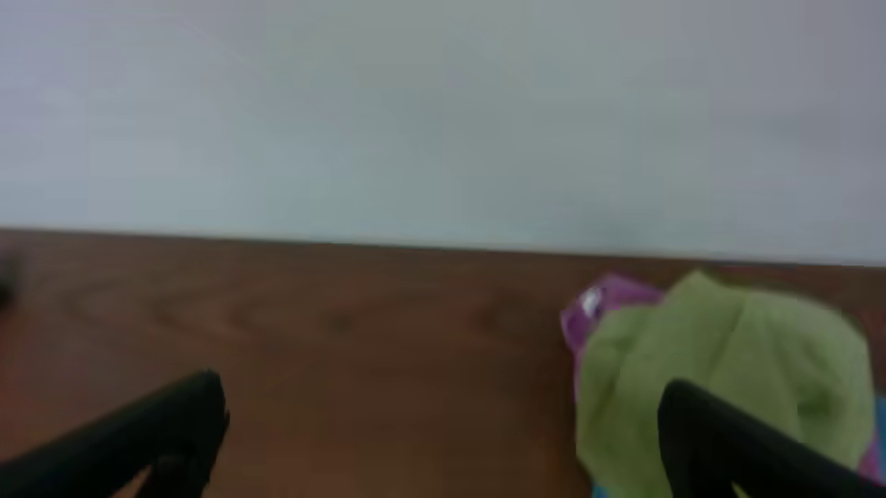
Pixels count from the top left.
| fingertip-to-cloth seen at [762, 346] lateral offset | right: 21.3cm |
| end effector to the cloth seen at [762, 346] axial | 17.0cm |
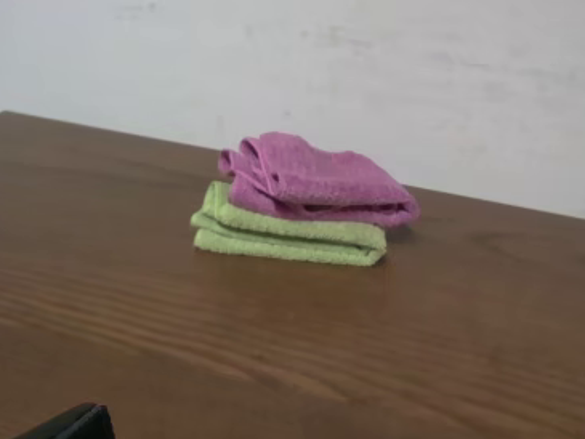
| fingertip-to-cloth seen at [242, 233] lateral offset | left: 8.9cm |
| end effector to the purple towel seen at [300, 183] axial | 33.0cm |
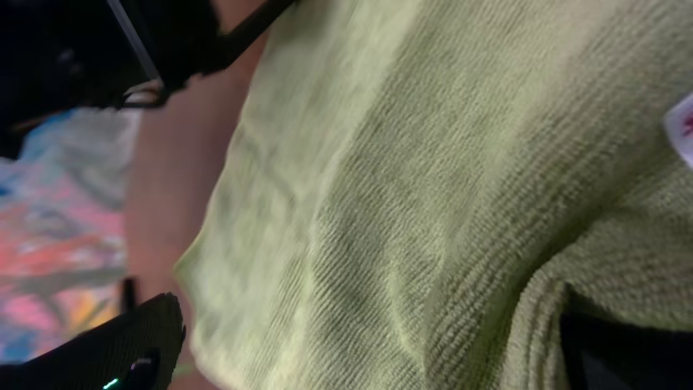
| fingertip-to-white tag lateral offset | right: 7.1cm |
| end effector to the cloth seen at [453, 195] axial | 3.3cm |
